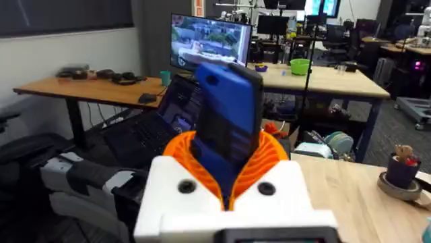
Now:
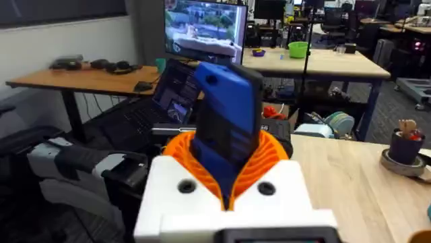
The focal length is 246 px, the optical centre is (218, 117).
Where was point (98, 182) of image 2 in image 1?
[108, 198]
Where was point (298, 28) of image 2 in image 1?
[300, 45]
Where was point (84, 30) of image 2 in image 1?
[91, 40]
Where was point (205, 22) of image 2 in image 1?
[210, 39]
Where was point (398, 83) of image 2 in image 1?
[398, 102]
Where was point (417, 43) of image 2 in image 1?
[417, 63]
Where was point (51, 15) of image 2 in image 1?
[61, 25]
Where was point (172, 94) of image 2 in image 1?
[176, 109]
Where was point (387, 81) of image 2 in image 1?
[387, 99]
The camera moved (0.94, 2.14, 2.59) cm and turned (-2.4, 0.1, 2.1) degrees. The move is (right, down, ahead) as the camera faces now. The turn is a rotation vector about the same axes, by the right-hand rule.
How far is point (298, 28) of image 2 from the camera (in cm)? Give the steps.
In image 1: (300, 45)
Lens distortion: small
Corrected for the turn = (300, 45) rotated by (2.4, -0.1, -2.1) degrees = (298, 31)
Disparity in y = 31 - 28 = 3 px, too small to triangulate
Estimated depth ≈ 250.4 cm
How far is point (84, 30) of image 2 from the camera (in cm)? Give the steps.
In image 1: (91, 40)
Lens distortion: small
Corrected for the turn = (91, 40) rotated by (2.4, -0.1, -2.1) degrees = (86, 33)
Disparity in y = 33 - 30 = 3 px, too small to triangulate
Estimated depth ≈ 241.0 cm
